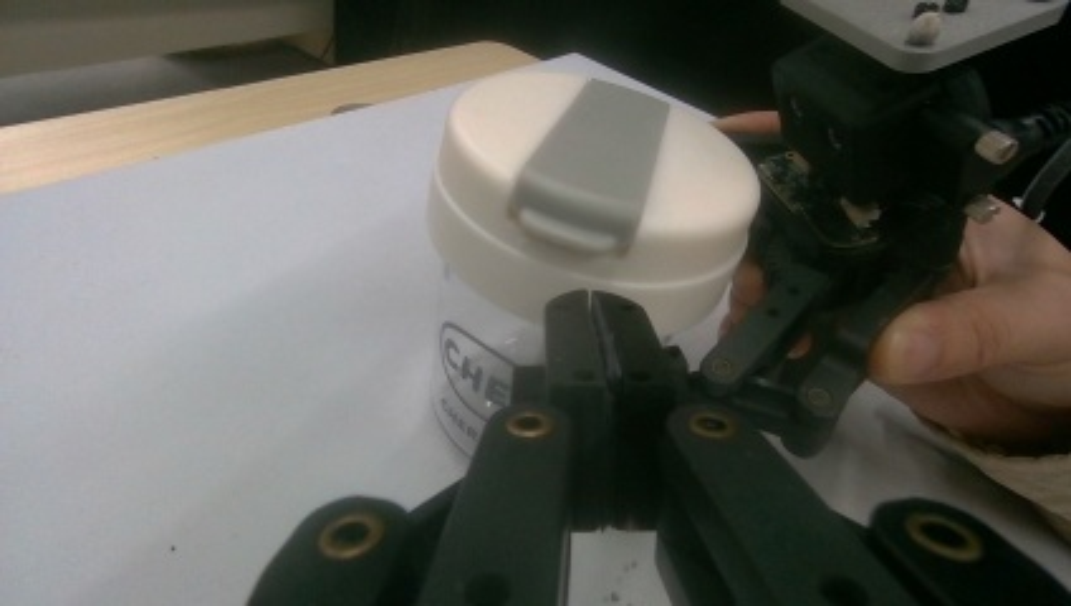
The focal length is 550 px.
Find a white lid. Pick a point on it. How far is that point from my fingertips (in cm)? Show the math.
Where the fingertips would meet: pixel (582, 339), depth ≈ 11.4 cm
White lid: pixel (594, 190), depth ≈ 11.0 cm
Forward = object depth - fingertip depth = 11.0 - 11.4 = -0.4 cm
Right of the fingertips ≈ 0.2 cm
Down from the fingertips ≈ -3.0 cm
Straight-line distance = √(forward² + right² + down²) = √((-0.4)² + 0.2² + (-3.0)²) = 3.0 cm
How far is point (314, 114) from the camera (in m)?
0.40
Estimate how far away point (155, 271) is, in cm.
22.6
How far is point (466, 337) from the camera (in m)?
0.14
